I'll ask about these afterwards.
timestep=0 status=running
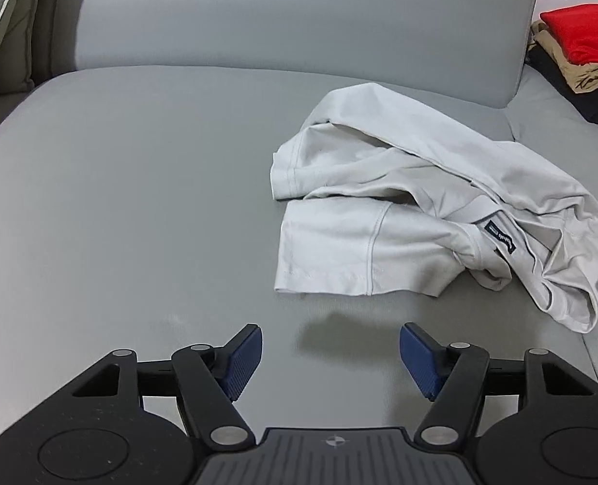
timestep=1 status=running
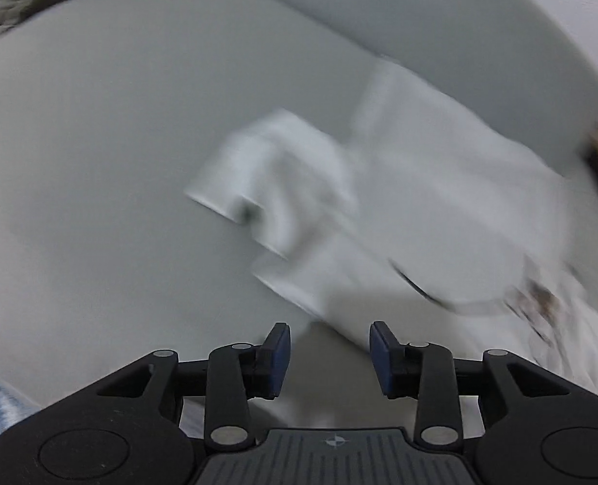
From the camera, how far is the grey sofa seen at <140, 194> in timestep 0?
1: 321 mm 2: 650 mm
1

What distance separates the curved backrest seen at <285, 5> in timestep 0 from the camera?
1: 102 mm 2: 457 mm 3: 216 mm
2

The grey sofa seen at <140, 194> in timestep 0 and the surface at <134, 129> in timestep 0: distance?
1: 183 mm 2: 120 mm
2

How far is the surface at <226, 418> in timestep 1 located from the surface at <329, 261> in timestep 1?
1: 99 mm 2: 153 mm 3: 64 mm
2

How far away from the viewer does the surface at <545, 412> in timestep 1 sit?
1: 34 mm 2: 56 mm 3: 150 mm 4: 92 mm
2

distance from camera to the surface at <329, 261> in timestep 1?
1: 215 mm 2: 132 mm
1

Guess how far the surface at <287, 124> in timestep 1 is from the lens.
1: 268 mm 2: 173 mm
1

